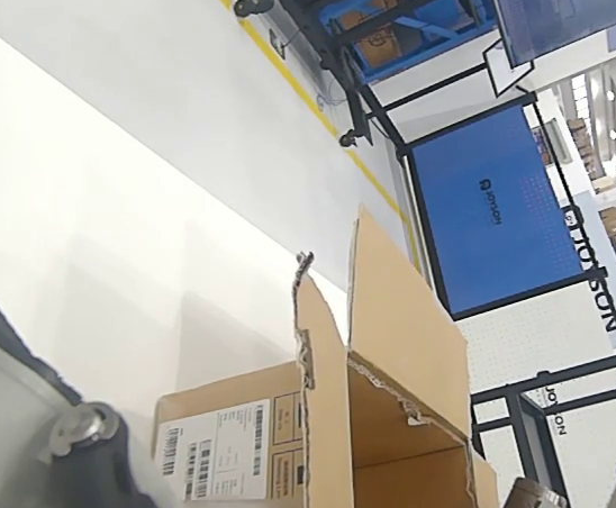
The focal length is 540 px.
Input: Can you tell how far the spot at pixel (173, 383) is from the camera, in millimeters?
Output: 440 millimeters
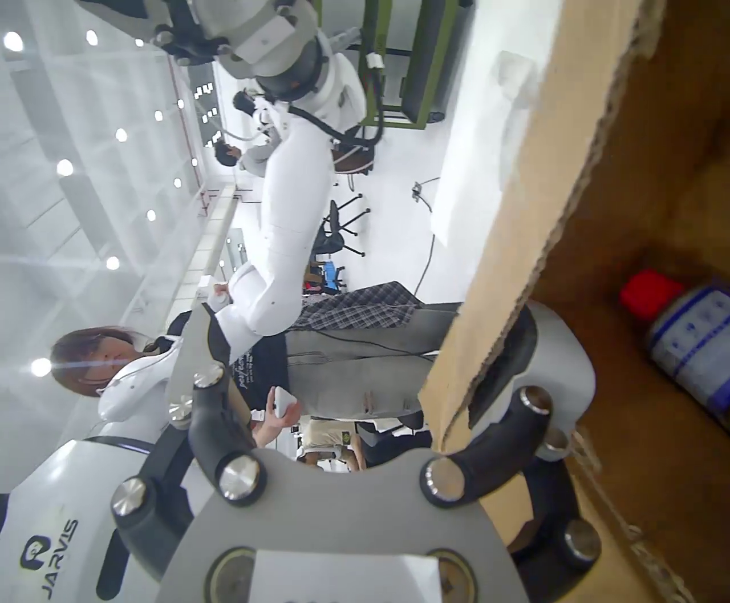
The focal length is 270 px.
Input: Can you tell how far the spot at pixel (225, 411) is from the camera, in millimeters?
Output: 73 millimeters
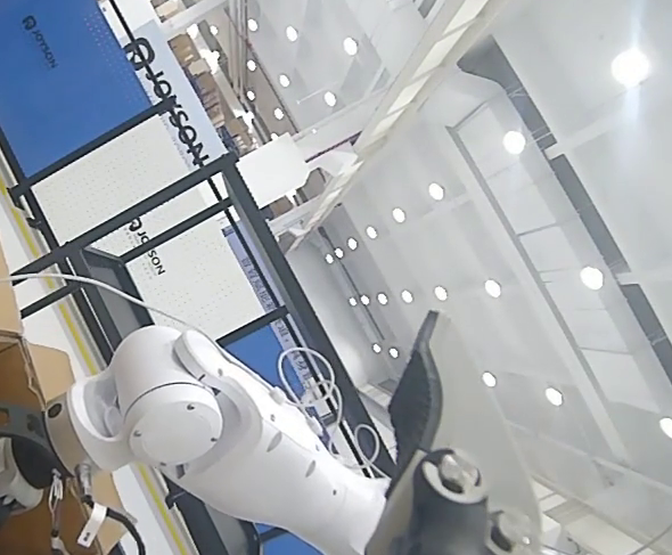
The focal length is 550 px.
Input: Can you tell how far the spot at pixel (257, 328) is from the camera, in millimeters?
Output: 3151 millimeters
